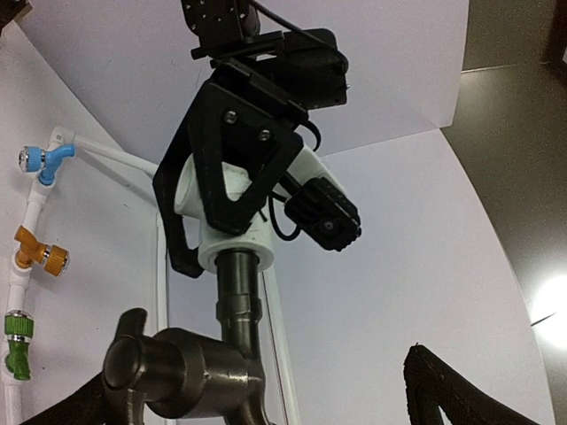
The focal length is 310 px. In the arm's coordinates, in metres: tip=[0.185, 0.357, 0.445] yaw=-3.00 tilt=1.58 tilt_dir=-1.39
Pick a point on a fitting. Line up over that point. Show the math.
Fitting: pixel (51, 257)
Going straight down, the gripper lands at: (228, 374)
Offset right in the picture ≈ 0.004 m
Offset up in the picture ≈ 0.196 m
Picture right, in the arm's axes = (cos(yaw), sin(yaw)) = (cos(-3.00), sin(-3.00)) = (-0.990, -0.141)
Picture up, in the arm's axes = (-sin(yaw), cos(yaw)) = (0.141, -0.990)
Move = offset right × picture right + offset up × picture up = 0.004 × (-0.990, -0.141) + 0.196 × (0.141, -0.990) = (0.024, -0.195) m
Target = tip + move = (0.185, 0.357) + (0.024, -0.195) = (0.209, 0.162) m
Length of the move = √(0.024² + (-0.195)²) = 0.196 m
Lined up to begin with (within 0.02 m)? 0.196 ≥ 0.02, so no
